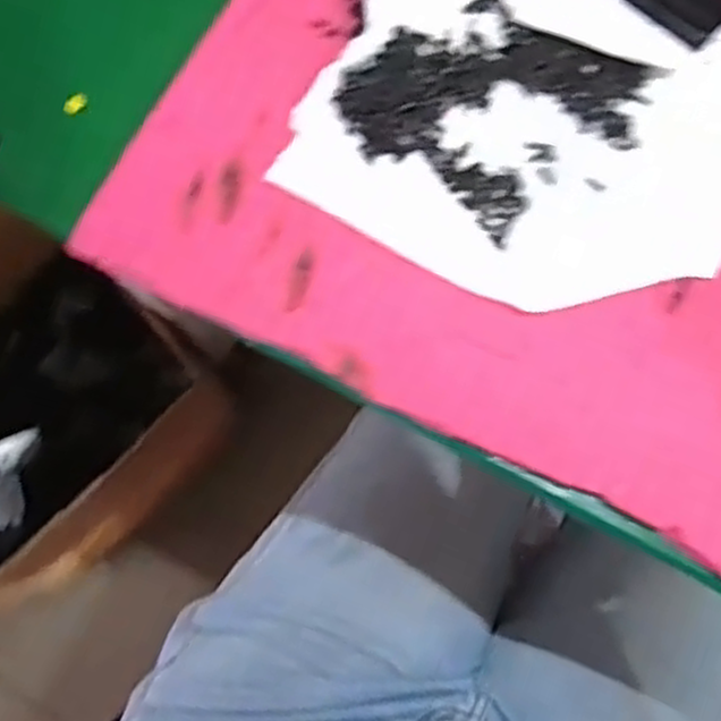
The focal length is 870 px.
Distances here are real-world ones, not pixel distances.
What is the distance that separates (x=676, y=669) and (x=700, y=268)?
0.949 feet

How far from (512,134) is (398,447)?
0.26 meters

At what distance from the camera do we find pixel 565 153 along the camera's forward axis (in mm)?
350

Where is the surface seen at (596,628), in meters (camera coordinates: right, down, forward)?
(0.148, 0.166, 0.548)

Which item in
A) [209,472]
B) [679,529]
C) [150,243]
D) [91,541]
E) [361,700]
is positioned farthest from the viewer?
[209,472]

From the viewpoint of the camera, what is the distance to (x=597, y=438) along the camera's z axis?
1.087ft

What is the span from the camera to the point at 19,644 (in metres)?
1.11

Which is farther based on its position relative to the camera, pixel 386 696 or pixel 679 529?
pixel 386 696

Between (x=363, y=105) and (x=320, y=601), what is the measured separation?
0.31 metres

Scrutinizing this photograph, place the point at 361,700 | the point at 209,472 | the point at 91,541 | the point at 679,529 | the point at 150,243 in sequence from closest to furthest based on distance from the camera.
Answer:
the point at 679,529 < the point at 150,243 < the point at 361,700 < the point at 91,541 < the point at 209,472

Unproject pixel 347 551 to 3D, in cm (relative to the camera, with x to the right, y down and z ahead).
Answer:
(-0.7, 11.5, 54.4)

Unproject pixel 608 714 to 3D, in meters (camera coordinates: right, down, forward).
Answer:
(0.147, 0.208, 0.522)

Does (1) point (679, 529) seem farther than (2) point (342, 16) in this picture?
No

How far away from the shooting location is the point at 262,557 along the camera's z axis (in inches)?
22.19

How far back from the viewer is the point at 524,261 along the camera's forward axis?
340mm

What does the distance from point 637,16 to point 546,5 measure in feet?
0.13

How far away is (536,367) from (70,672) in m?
0.96

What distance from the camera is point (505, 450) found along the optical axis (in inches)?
13.13

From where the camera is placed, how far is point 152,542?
1.10 m

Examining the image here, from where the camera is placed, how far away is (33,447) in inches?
40.34

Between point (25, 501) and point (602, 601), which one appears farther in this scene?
point (25, 501)

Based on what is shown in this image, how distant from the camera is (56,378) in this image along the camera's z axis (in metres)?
1.11

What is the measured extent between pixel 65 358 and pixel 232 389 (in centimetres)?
22.6
